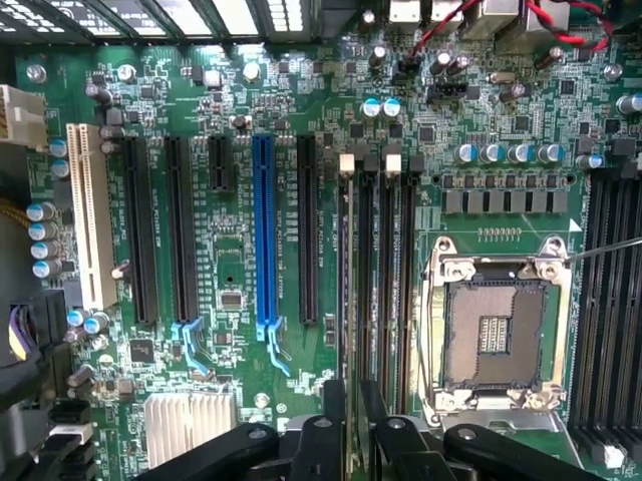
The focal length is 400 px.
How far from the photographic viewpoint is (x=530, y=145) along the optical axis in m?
0.19

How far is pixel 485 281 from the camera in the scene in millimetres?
199

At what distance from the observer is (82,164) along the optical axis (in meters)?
0.18

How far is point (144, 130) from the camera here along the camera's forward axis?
7.42 inches

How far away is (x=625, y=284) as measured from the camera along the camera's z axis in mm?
201

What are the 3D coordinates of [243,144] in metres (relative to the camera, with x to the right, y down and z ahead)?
(-0.037, -0.048, 0.190)

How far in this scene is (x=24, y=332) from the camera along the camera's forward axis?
0.552 ft

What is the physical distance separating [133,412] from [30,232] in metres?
0.11

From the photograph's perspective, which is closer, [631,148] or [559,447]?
[631,148]

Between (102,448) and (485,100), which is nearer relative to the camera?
(485,100)

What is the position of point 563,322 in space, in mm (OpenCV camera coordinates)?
(126, 40, 203)

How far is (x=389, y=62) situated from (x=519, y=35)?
5.5 centimetres

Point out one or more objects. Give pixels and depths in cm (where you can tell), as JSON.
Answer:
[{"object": "ram", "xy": [353, 321]}, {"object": "open CPU socket", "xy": [496, 331], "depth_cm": 20.4}]

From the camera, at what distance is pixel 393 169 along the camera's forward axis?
17.3 cm

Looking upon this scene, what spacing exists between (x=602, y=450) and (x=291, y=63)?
9.68 inches

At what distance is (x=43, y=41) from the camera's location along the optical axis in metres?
0.18

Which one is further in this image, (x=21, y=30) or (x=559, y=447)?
(x=559, y=447)

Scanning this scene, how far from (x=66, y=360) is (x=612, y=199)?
28.6 centimetres
